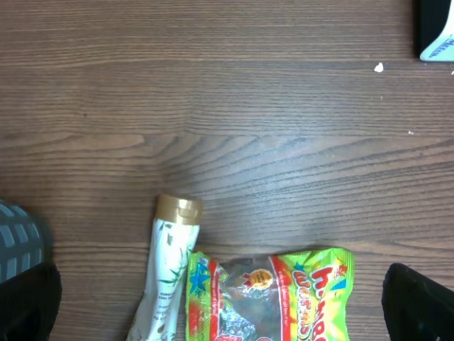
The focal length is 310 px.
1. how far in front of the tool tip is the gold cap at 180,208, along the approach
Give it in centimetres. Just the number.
18.5
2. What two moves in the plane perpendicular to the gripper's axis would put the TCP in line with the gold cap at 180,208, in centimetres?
3.7 to the left; 9.4 down
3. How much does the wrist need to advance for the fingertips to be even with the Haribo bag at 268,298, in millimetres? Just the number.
148
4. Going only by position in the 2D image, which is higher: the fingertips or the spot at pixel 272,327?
The fingertips.
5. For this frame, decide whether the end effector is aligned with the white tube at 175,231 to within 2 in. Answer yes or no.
No.
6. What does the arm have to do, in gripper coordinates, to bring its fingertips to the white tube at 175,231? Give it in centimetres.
4.1 to the left; 11.2 down; 17.2 forward
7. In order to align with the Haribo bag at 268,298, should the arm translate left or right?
right
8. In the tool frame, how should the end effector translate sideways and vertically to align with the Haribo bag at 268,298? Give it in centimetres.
5.0 to the right; 17.6 down
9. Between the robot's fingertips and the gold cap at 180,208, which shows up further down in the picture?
The robot's fingertips.
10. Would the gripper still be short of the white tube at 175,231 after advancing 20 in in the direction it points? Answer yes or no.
No.
